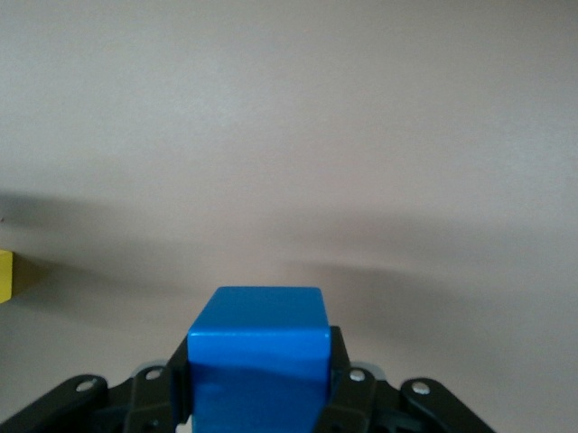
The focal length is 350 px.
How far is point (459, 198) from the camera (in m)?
0.297
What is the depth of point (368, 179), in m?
0.300
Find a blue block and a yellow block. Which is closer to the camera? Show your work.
Blue block: pixel (259, 340), depth ≈ 12.4 cm
Yellow block: pixel (6, 256), depth ≈ 33.0 cm
Depths: 12.4 < 33.0
Closer to the camera: blue block
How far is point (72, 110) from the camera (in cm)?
31.0
